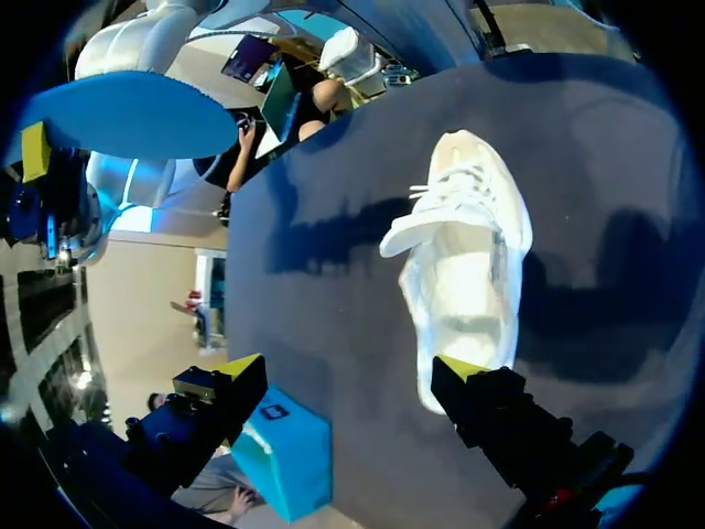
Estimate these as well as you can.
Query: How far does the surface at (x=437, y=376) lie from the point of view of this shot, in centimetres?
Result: Looks like 9.7 centimetres.
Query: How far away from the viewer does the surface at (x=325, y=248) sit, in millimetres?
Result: About 428 millimetres from the camera.
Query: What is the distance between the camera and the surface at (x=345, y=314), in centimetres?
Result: 38.5 centimetres, roughly.
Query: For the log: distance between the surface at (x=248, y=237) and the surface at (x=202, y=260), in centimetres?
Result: Approximately 114.0 centimetres.
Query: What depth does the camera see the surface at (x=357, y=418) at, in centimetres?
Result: It's 34.9 centimetres away.
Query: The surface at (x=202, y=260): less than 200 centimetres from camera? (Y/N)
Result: Y
